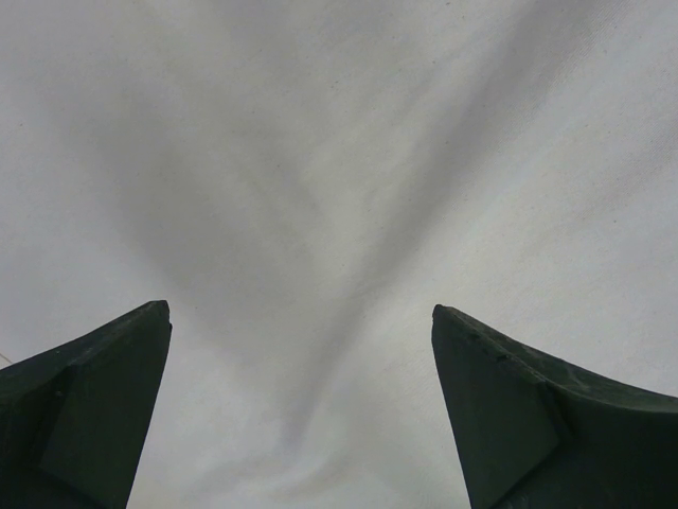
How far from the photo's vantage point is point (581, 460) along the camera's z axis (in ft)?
0.23

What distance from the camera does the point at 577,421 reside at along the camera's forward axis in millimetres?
72

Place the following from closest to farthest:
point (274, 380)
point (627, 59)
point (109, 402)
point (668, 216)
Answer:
point (109, 402) → point (627, 59) → point (668, 216) → point (274, 380)

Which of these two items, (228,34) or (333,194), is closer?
(228,34)

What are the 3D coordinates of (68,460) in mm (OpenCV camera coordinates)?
(-51, 39, 82)

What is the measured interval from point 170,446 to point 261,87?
251 mm

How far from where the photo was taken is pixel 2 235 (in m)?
0.25

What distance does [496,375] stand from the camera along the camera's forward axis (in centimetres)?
10.1

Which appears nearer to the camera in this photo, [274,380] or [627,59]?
[627,59]

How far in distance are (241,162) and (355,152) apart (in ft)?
0.18

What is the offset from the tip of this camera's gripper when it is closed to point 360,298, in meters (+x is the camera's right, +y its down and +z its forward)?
(0.024, 0.004, 0.094)

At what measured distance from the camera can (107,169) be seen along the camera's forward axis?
224 millimetres

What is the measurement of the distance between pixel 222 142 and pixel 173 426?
200 millimetres

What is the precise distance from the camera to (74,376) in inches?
3.32

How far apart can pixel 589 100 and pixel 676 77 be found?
0.03m

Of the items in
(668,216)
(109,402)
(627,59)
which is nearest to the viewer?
(109,402)

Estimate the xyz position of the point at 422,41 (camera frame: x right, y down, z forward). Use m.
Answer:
(0.033, -0.086, 0.187)

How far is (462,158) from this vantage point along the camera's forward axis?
0.674 ft

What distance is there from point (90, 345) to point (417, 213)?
15.6 centimetres

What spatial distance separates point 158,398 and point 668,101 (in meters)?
0.31

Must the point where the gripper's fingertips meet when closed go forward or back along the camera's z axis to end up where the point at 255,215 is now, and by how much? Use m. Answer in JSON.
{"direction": "forward", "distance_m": 0.079}

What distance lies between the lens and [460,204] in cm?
21.5

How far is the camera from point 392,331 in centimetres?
25.0

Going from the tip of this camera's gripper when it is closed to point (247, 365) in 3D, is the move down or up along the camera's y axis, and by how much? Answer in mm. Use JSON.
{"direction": "down", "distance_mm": 48}

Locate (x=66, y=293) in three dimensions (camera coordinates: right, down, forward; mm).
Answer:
(-164, 23, 262)

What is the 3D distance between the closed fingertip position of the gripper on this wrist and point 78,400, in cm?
7.4
